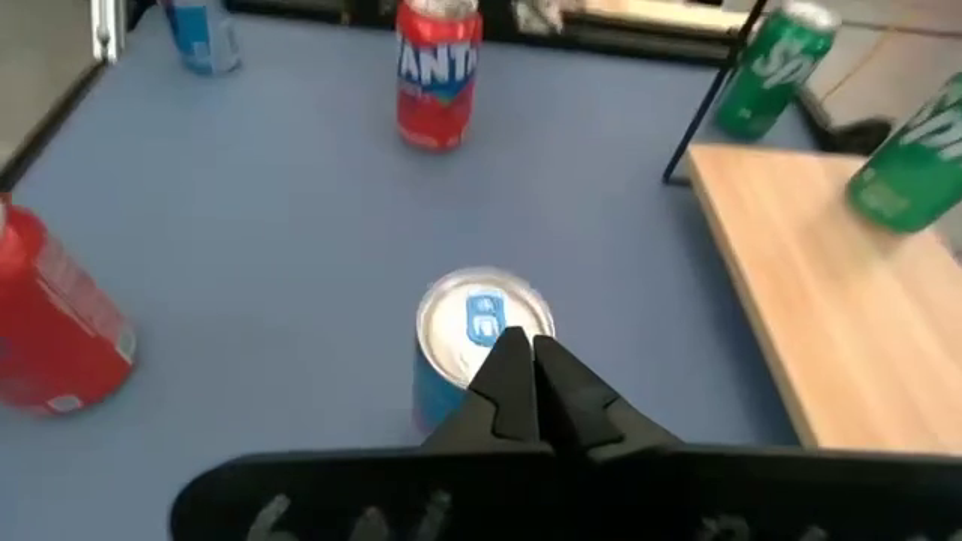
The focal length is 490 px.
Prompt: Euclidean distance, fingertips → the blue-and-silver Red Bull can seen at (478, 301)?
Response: approx. 0.084 meters

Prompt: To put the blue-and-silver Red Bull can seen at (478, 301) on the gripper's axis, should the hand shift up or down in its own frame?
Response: down

